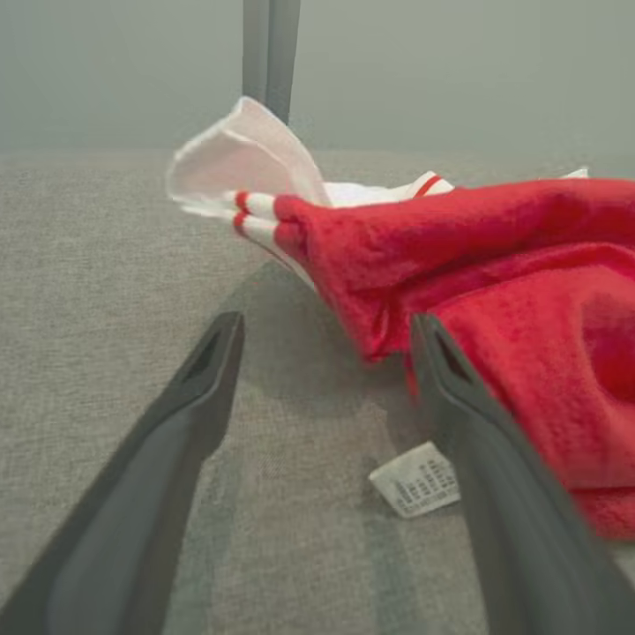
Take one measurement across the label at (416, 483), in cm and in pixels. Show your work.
Real size ≈ 2.0 cm
Edge pixels: (402, 455), (430, 511)
Size in the image = √((430 - 402)² + (511 - 455)²) = 63 px
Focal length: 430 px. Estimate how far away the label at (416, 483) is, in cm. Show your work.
Distance = focal length · real size / size in the image = 430 · 2.0 / 63 = 13.7 cm
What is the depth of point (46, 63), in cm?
49.0
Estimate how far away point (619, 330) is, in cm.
12.8
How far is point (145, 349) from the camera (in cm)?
16.6
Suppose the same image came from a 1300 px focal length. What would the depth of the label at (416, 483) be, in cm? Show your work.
Distance = focal length · real size / size in the image = 1300 · 2.0 / 63 = 41.3 cm
